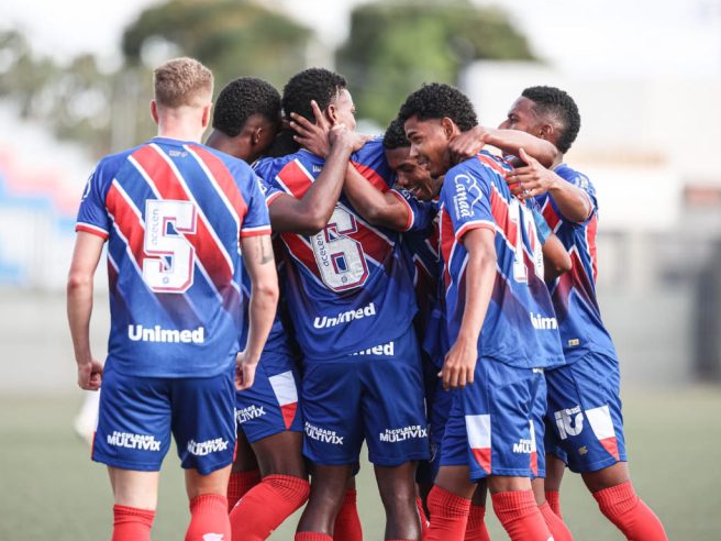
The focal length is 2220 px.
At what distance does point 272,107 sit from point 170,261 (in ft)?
6.56

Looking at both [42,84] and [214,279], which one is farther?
[42,84]

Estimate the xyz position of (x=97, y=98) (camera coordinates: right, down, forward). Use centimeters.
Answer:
(-550, -359, 4630)

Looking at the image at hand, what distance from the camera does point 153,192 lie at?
8.76 m

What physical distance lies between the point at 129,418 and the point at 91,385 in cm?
42

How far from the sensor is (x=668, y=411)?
3079cm

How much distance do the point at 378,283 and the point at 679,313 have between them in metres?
30.4

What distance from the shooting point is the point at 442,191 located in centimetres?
948

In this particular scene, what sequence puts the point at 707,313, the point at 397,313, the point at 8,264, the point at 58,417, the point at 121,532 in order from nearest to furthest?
1. the point at 121,532
2. the point at 397,313
3. the point at 58,417
4. the point at 8,264
5. the point at 707,313

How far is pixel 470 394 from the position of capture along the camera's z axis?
9263 mm

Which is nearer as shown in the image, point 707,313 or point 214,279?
point 214,279

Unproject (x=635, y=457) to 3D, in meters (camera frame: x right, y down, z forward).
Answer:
(2.68, 1.83, 21.65)

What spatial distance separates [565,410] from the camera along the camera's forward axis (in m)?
10.4

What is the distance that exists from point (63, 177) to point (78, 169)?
728 mm

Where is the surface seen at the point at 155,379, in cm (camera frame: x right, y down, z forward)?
(-80, 43, 864)

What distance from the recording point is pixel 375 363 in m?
10.1

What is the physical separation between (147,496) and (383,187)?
7.46 feet

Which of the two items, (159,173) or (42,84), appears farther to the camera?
(42,84)

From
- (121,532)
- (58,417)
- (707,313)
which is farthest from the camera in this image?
(707,313)

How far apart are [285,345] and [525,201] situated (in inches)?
63.7

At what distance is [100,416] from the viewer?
28.8 ft

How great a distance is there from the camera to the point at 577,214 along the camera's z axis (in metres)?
10.1

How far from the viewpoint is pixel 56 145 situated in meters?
47.0
